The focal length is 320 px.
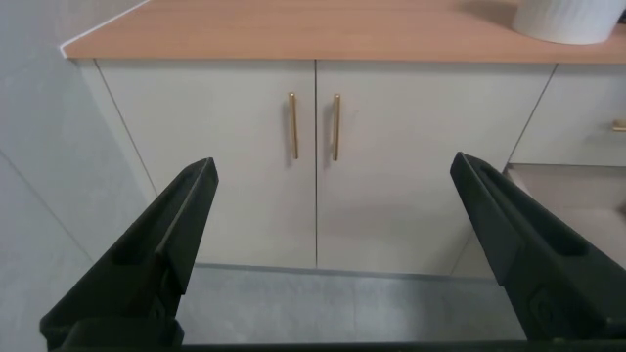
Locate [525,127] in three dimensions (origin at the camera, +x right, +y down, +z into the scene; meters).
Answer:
(0.404, -0.107, 0.593)

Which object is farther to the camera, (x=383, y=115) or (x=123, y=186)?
(x=123, y=186)

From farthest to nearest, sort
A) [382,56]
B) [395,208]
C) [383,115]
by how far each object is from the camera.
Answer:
[395,208] → [383,115] → [382,56]

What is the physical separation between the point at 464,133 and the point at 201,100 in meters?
0.51

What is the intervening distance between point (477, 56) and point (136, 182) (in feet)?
2.50

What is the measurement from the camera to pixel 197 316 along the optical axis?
0.98 metres

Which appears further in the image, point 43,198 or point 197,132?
point 197,132

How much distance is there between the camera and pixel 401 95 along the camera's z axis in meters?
0.56

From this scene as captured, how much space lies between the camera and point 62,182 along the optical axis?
0.55 metres

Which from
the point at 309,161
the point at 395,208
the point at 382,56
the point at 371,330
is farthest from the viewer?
the point at 371,330

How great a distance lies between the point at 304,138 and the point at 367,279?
62.3 cm

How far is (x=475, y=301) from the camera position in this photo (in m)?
1.00

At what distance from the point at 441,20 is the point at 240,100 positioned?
48.3cm

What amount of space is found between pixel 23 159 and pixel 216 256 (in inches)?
22.37

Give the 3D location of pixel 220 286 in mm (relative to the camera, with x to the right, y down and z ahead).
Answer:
(-304, 341, 1048)

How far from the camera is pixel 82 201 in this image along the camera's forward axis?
23.66 inches

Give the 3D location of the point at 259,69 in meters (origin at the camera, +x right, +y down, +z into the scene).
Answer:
(-0.092, -0.197, 0.547)

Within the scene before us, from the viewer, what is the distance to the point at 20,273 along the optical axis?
48.6 centimetres

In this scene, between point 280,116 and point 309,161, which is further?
point 309,161

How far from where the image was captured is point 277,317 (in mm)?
978

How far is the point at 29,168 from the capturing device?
492mm

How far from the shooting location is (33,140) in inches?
19.55

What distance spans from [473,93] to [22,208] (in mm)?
763
